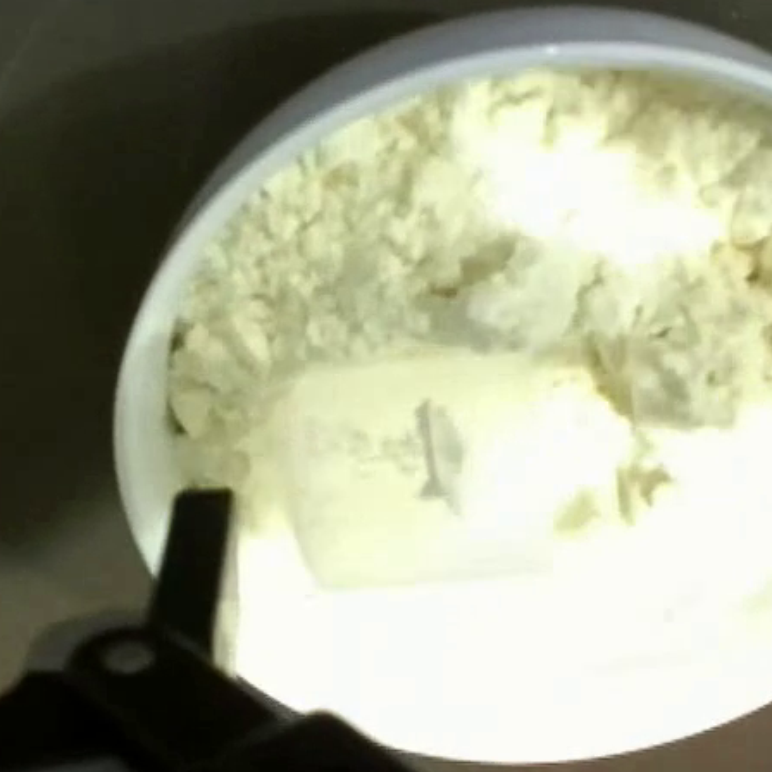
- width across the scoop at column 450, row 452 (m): 0.067
